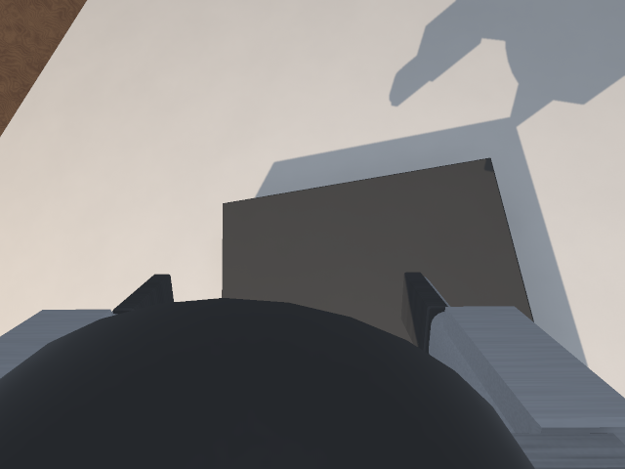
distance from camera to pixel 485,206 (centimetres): 20.0
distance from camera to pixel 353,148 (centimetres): 27.1
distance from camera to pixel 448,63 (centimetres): 27.3
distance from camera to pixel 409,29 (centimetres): 29.1
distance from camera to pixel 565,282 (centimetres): 21.0
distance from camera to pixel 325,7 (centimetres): 32.0
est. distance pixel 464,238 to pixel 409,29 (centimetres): 20.1
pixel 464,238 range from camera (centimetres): 19.8
